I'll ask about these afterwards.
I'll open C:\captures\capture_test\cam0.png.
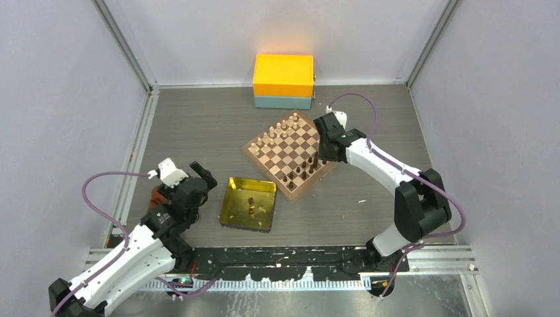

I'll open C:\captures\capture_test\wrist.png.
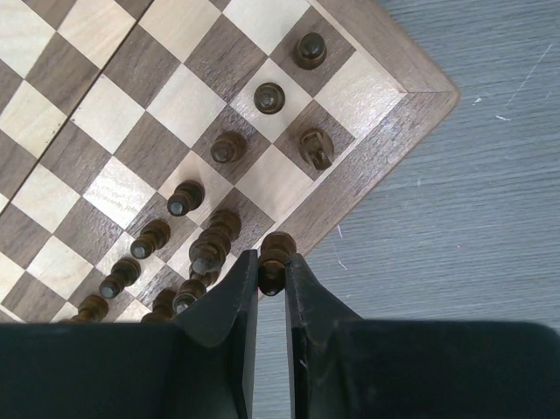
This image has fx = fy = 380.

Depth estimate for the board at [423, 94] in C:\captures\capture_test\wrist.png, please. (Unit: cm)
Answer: 18.8
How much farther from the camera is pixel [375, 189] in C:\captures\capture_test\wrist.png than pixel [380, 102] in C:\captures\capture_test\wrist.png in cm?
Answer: 3.7
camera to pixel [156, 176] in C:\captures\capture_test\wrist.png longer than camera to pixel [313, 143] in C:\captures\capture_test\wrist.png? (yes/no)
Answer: yes
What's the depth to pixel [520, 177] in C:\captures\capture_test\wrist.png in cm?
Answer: 22.0
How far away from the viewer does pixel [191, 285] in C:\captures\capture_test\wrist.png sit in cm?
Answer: 18.2
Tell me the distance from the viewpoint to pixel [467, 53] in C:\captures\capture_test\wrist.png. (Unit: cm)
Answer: 20.5
